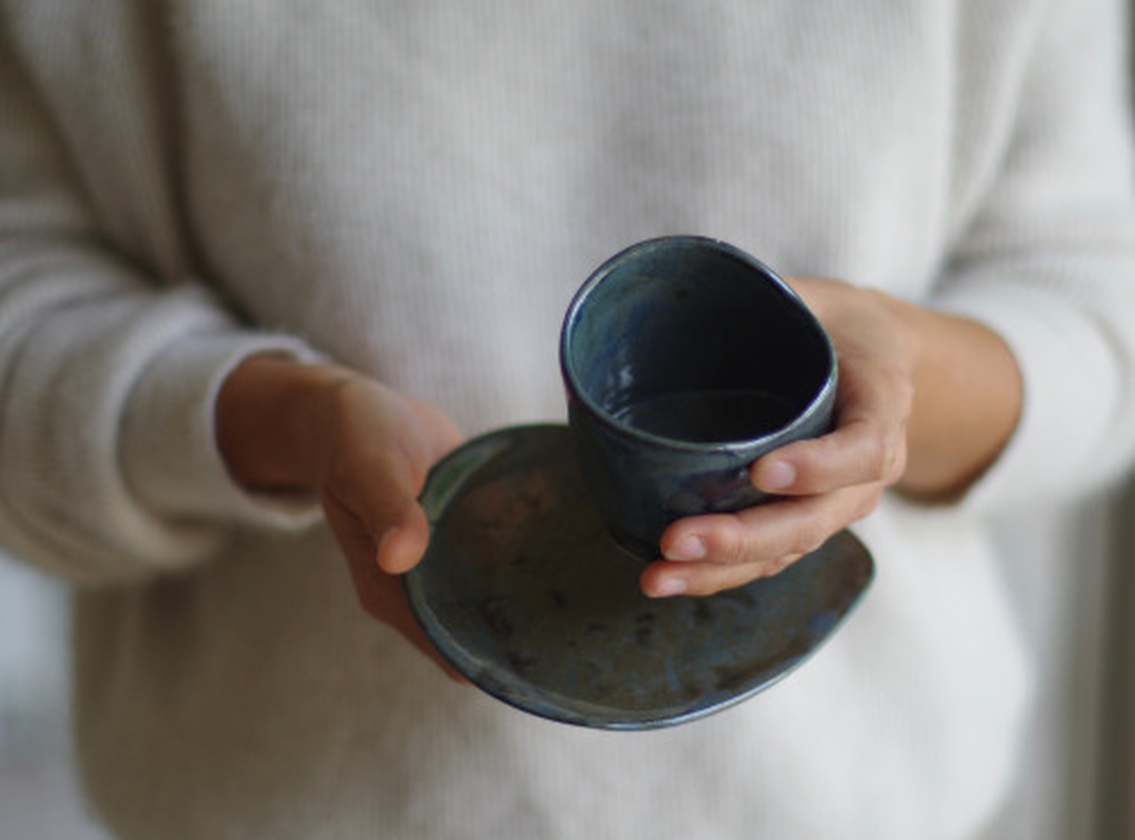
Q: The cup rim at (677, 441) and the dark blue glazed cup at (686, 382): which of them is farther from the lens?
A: The dark blue glazed cup.
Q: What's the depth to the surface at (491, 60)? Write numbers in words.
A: Twenty-six inches.
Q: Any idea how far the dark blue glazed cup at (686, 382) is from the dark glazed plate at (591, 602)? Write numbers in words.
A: Three inches.
